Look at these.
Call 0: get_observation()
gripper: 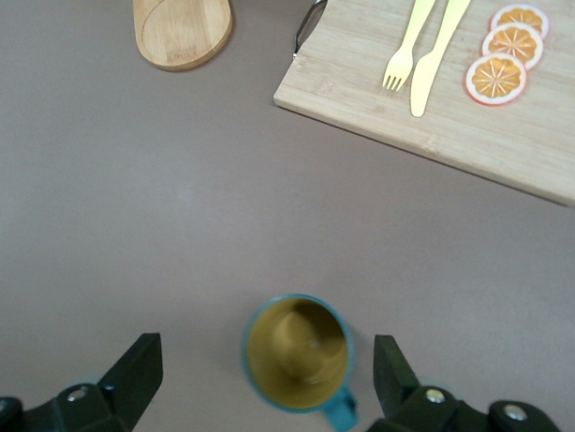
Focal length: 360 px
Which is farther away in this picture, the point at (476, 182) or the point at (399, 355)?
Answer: The point at (476, 182).
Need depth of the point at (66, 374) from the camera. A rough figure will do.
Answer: Its depth is about 389mm.
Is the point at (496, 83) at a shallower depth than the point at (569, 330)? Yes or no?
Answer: no
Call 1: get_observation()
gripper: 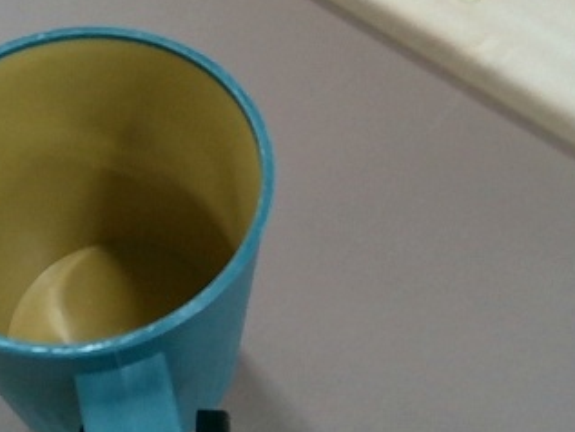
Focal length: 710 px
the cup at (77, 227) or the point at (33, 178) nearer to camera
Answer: The nearer one is the point at (33, 178).
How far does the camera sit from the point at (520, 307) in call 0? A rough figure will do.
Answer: The camera is 327mm from the point at (520, 307) in call 0.
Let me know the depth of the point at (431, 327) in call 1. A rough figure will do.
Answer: It's 266mm away.
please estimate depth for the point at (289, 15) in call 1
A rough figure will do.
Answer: Somewhere near 346mm.
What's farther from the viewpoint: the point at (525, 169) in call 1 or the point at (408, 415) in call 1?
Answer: My answer is the point at (525, 169) in call 1.
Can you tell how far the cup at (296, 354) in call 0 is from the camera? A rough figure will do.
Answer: Its depth is about 344mm.
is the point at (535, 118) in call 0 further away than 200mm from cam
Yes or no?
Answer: yes
